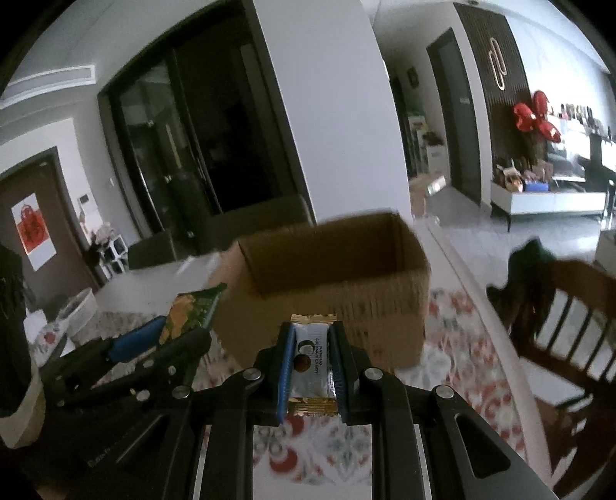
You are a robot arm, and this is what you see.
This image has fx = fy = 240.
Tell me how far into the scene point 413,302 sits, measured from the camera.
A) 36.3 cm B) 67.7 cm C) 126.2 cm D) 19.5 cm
D
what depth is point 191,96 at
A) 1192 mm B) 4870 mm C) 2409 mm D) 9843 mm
A
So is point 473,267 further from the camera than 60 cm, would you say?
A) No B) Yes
B
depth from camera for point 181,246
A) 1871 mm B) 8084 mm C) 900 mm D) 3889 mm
A
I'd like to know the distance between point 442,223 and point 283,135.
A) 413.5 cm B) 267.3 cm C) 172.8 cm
C
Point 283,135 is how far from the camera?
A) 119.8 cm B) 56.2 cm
A
